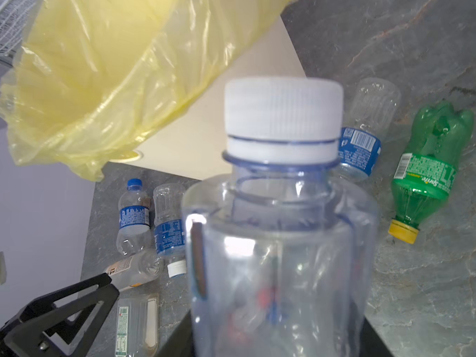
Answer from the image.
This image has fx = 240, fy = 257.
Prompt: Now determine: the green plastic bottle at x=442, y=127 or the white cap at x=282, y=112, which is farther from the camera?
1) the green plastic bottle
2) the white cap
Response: 1

